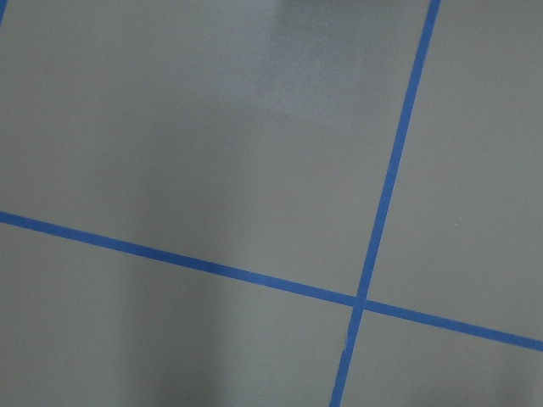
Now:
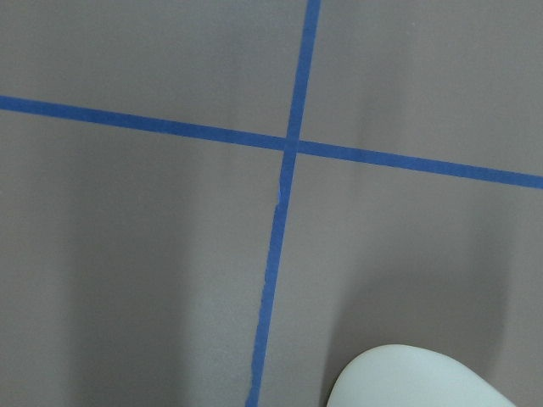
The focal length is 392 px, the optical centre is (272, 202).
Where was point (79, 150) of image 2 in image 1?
[194, 293]
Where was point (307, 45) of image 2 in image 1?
[379, 227]
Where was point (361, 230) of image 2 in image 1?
[410, 376]
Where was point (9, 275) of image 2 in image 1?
[124, 388]
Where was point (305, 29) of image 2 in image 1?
[379, 215]
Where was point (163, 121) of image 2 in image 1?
[262, 276]
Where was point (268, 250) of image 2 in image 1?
[333, 386]
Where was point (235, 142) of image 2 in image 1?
[316, 296]
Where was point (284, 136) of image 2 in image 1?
[354, 295]
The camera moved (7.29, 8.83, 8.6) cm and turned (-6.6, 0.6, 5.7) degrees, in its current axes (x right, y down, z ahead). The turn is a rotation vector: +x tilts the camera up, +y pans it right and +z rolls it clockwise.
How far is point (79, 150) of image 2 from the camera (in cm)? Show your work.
Same point in image 1: (194, 293)
Lens distortion: small
Without the rotation = (194, 293) rotated by (6.6, -0.6, -5.7) degrees = (198, 254)
Shift in x = 198 - 79 = 119 px
Pixels from centre = 198 - 272 = -74 px
Depth = (focal length * move right - pixels from centre * move ahead) / shift = (392 * 7.29 - (-74) * 8.6) / 119 = (2857.68 - (-636.4)) / 119 = 3494.08 / 119 = 29.4 cm
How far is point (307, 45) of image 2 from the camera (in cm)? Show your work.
Same point in image 1: (379, 227)
Lens distortion: small
Without the rotation = (379, 227) rotated by (6.6, -0.6, -5.7) degrees = (374, 171)
Shift in y = 171 - 45 = 126 px
Pixels from centre = 171 - 202 = -31 px
Depth = (focal length * move down - pixels from centre * move ahead) / shift = (392 * 8.83 - (-31) * 8.6) / 126 = (3461.36 - (-266.6)) / 126 = 3727.96 / 126 = 29.6 cm
